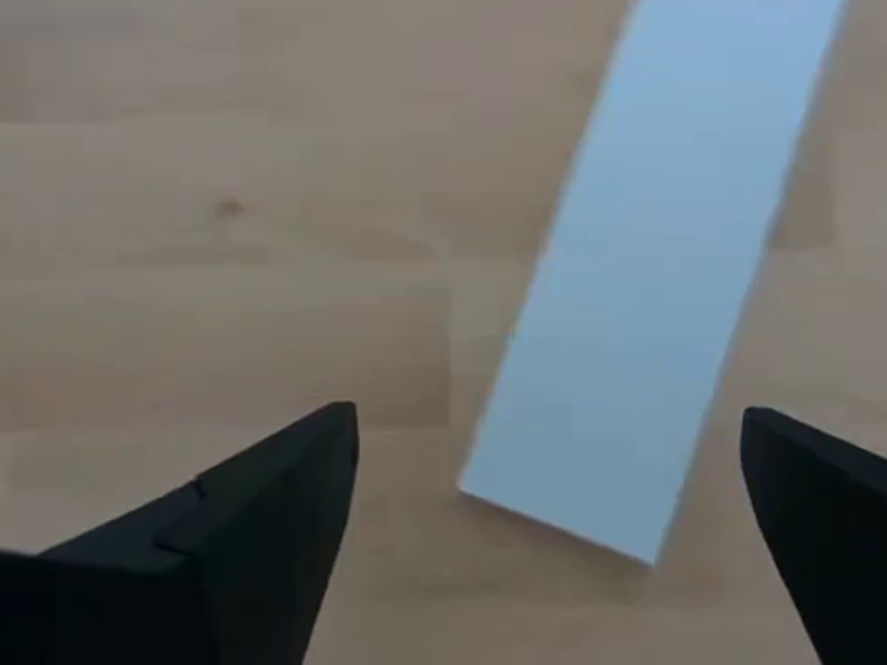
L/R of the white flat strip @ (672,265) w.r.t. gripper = right
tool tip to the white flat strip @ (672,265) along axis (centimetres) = 6.3
